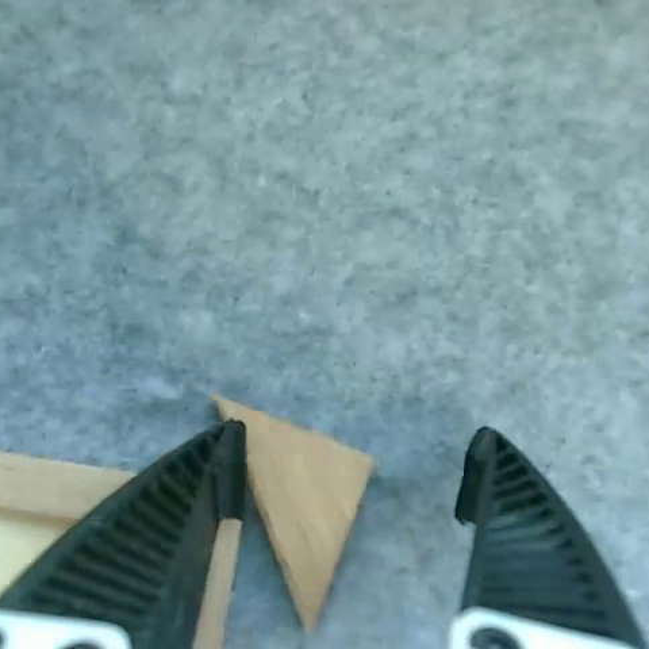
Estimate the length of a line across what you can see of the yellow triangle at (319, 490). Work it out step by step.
Real size ≈ 2.3 cm
Endpoints: (260, 513), (371, 470)
Apparent size = √((371 - 260)² + (513 - 470)²) = 119 px
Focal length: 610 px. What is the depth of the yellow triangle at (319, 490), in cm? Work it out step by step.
Distance = focal length × real size / apparent size = 610 × 2.3 / 119 = 11.8 cm
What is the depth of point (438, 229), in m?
0.14
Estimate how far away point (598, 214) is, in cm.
14.1
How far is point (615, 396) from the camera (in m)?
0.13
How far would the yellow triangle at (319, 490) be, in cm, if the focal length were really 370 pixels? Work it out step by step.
Distance = focal length × real size / apparent size = 370 × 2.3 / 119 = 7.2 cm
